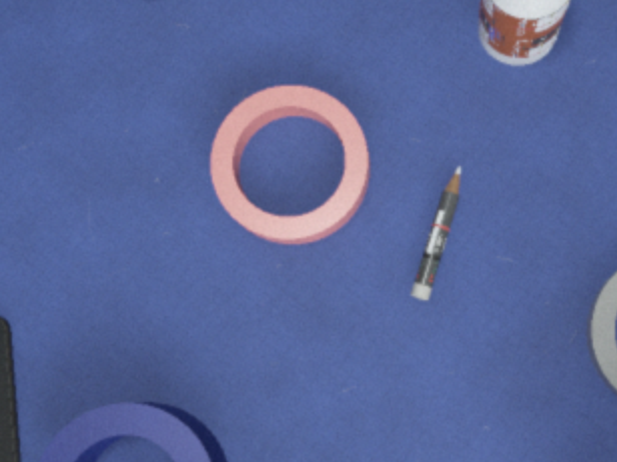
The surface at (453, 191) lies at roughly 68 centimeters from the camera.
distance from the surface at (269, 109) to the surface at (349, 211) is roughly 9 centimeters
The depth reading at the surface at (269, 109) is 69 centimeters.
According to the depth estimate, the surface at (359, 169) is 68 centimeters from the camera.
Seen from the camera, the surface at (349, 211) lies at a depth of 68 centimeters.
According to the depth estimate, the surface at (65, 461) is 64 centimeters from the camera.
